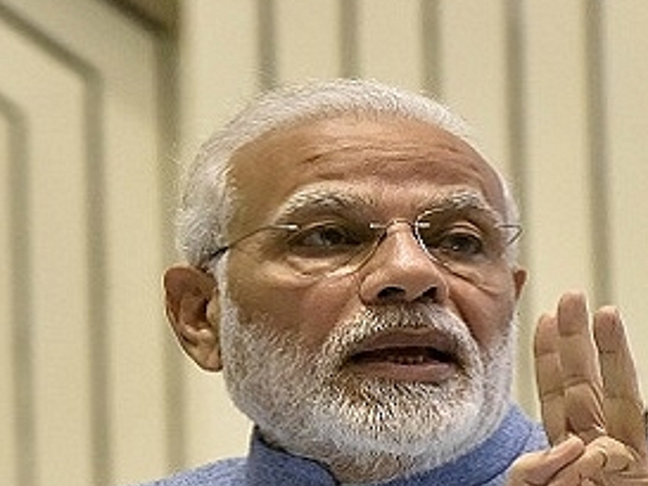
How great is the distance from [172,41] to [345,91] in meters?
2.28

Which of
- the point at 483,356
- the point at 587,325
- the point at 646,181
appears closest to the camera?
the point at 587,325

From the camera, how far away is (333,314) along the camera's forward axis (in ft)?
21.5

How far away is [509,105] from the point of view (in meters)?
8.54

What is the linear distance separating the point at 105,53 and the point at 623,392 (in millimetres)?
3806

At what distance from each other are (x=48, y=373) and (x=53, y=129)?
41 centimetres

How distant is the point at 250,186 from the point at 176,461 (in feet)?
6.29

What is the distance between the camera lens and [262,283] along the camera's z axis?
22.1ft

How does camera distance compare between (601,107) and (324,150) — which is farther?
(601,107)

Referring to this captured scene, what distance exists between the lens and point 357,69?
8628mm

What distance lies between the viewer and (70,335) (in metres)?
8.85

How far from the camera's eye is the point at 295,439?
6.64m

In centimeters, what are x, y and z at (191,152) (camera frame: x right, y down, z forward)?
(-18, -12, 789)

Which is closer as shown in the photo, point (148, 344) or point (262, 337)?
point (262, 337)

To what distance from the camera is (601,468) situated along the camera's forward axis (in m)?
5.38

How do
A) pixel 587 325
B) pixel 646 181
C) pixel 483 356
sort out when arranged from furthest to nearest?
pixel 646 181
pixel 483 356
pixel 587 325

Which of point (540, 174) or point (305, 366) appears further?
point (540, 174)

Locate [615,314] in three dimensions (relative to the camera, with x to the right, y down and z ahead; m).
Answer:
(0.26, 0.06, 5.37)

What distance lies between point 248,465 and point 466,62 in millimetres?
1817

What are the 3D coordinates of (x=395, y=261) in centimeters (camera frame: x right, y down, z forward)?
(8, 2, 641)

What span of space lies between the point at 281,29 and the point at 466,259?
219 centimetres

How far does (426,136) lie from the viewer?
6737mm

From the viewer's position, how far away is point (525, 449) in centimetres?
675
